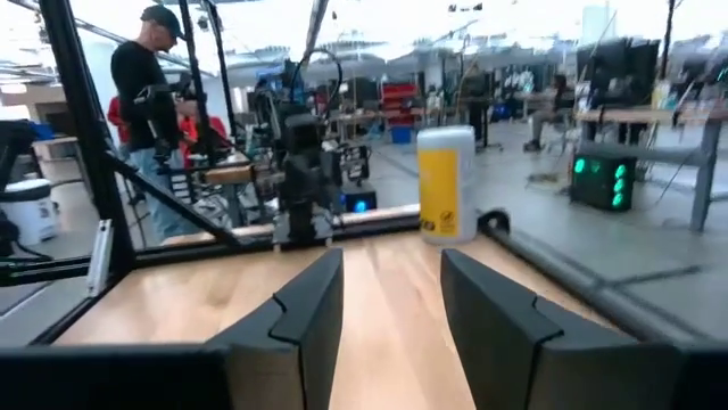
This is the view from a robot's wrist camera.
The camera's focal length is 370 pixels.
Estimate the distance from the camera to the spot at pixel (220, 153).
7.9 feet.
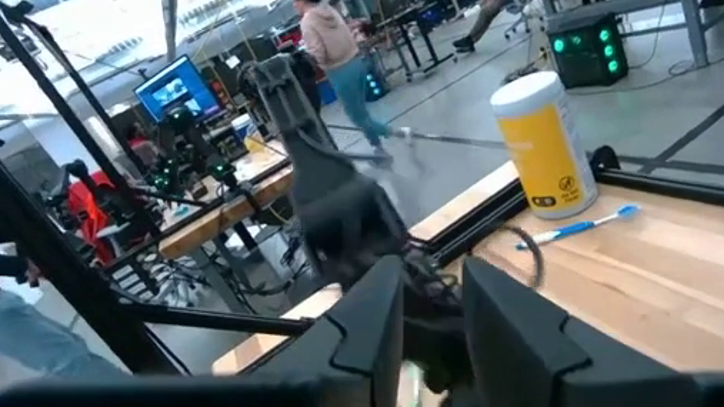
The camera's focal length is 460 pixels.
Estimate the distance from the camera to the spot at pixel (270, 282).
9.8 feet.
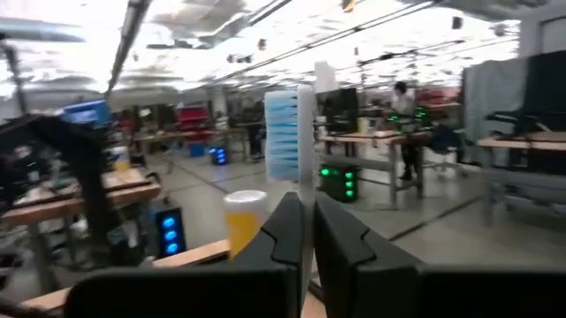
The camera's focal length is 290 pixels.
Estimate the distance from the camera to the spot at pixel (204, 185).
16.7 feet.
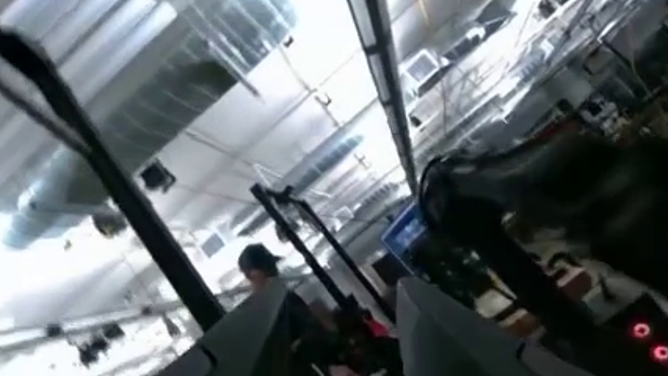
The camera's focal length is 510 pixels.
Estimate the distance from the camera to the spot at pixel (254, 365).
0.2 feet.
